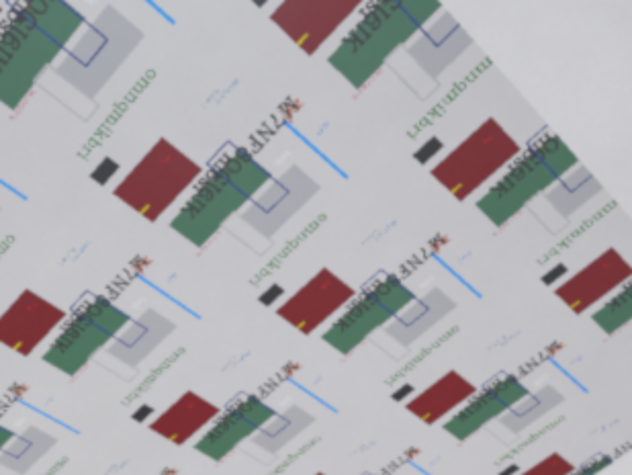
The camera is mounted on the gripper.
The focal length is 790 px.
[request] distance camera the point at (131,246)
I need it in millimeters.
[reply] 199 millimetres
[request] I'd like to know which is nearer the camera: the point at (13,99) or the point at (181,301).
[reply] the point at (13,99)
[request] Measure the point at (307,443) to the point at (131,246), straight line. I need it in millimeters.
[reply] 89 millimetres
